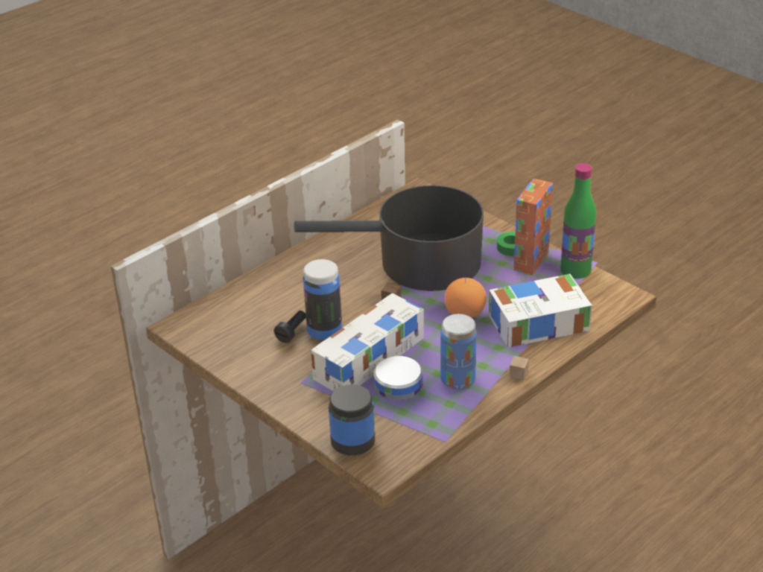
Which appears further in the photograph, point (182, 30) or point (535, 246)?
point (182, 30)

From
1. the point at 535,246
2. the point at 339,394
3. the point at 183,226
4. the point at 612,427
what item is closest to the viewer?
the point at 339,394

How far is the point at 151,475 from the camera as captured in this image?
268.5cm

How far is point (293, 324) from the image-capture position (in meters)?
2.365

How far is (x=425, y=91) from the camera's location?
4529 mm

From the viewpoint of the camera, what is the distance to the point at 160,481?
269.8cm

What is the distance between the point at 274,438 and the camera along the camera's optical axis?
291.7 centimetres

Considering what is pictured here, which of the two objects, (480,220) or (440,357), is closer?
(440,357)

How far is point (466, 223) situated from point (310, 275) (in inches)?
16.80

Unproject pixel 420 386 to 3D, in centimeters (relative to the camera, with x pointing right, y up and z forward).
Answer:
(6.7, -17.4, 223.3)

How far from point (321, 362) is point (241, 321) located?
9.97 inches

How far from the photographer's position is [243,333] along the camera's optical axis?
2.388 m

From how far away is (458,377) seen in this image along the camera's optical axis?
7.289 feet

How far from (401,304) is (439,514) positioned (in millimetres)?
758

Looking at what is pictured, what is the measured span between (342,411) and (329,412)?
0.033 m

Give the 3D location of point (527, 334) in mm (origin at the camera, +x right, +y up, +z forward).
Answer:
(262, -87, 2327)

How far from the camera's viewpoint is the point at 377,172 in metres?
2.787

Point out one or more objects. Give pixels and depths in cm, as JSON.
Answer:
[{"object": "box", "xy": [539, 310], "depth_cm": 232.0}]
